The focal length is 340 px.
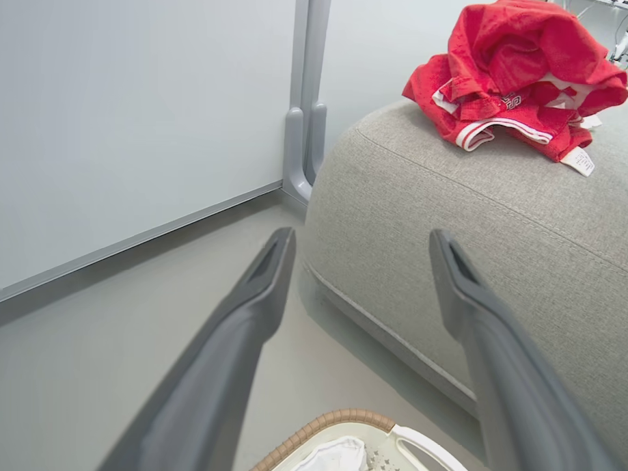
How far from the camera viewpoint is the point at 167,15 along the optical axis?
16.33 inches

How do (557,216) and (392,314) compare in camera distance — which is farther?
(392,314)

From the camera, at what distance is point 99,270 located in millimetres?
594

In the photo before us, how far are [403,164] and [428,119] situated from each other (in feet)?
0.266

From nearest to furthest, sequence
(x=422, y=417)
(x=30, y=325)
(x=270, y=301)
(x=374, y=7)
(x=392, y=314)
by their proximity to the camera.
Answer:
(x=270, y=301)
(x=392, y=314)
(x=422, y=417)
(x=30, y=325)
(x=374, y=7)

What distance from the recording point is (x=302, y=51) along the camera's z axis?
0.589 m

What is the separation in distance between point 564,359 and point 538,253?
0.098 m

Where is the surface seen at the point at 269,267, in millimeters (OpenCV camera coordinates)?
(-11, 8, 86)

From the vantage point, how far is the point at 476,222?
0.301m

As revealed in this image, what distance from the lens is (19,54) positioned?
34.4cm

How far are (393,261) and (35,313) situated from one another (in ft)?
1.730

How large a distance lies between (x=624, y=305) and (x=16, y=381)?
2.208 feet

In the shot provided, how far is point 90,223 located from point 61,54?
22.4 centimetres

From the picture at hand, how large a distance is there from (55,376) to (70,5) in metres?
0.441

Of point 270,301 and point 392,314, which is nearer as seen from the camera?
point 270,301

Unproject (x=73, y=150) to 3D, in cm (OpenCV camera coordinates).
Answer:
(-29.6, -10.5, 43.0)

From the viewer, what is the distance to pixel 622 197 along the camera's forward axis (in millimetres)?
277

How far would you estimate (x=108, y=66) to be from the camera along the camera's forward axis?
0.405 metres

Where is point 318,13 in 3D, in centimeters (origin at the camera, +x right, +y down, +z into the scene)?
(0.8, -39.3, 56.5)

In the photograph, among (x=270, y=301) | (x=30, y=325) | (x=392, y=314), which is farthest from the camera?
(x=30, y=325)

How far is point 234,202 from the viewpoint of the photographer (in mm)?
675

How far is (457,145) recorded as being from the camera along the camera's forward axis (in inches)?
13.26

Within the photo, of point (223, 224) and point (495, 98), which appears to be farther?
point (223, 224)
